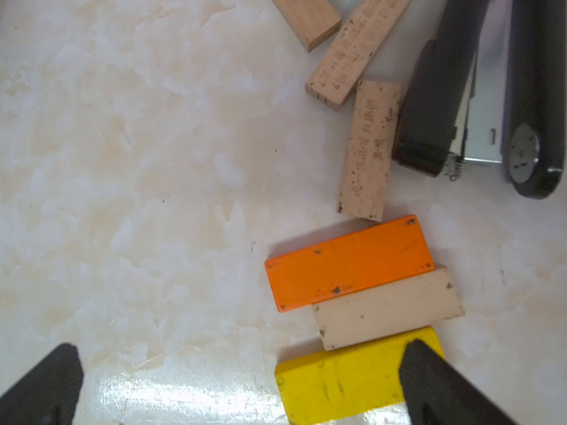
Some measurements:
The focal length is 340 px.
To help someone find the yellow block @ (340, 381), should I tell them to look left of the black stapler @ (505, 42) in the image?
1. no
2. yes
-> 2
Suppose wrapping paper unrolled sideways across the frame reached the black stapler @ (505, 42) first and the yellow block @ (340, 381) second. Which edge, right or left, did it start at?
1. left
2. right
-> 2
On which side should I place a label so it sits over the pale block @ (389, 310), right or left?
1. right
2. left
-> 1
